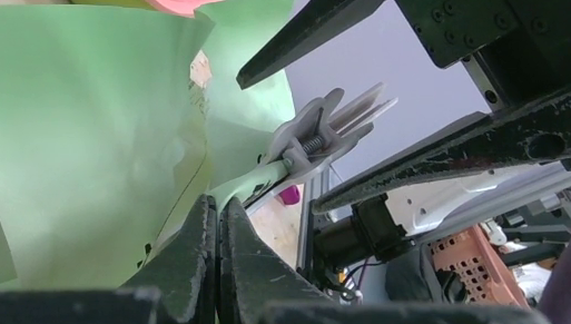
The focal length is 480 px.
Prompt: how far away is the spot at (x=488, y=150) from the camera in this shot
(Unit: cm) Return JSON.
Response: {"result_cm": 16}

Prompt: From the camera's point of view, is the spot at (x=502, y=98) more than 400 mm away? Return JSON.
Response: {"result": false}

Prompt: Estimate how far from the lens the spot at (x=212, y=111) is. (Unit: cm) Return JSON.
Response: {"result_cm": 20}

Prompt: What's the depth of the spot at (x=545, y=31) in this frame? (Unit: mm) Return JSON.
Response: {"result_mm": 160}

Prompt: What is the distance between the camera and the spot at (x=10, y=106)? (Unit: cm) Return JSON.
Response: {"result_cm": 12}

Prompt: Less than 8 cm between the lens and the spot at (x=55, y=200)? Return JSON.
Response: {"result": false}

